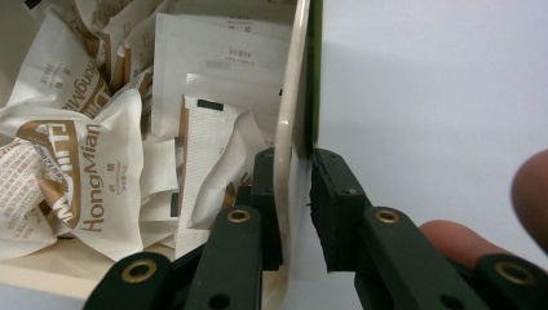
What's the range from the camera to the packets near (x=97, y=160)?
8.6 cm
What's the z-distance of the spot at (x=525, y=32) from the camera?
21.1 cm
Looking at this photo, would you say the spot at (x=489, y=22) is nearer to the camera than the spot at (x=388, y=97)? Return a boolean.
False
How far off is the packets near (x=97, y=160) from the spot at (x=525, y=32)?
29.0 cm
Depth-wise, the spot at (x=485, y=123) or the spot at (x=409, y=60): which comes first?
The spot at (x=485, y=123)
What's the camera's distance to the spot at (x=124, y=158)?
8.8 cm
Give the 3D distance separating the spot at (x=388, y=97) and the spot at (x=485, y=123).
5.9 cm
